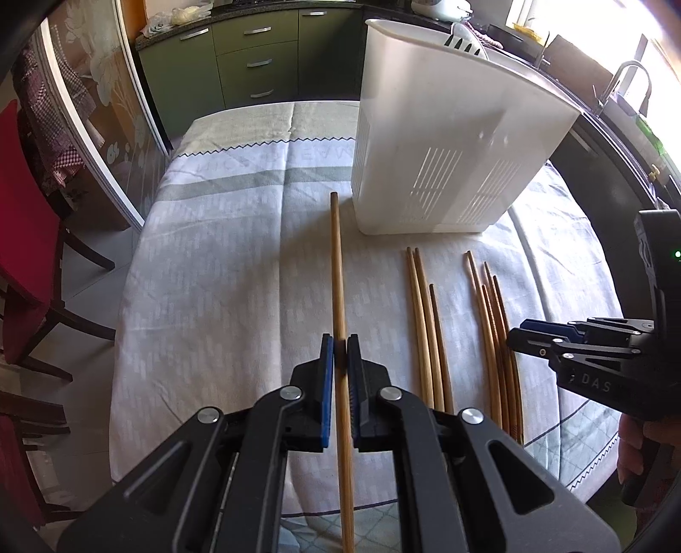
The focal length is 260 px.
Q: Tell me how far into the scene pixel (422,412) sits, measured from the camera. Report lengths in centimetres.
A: 6.9 centimeters
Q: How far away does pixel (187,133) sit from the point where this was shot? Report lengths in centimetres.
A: 27.1 centimeters
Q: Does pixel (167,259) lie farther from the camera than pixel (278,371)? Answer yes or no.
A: yes
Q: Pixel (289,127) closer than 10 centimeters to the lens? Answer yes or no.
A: no
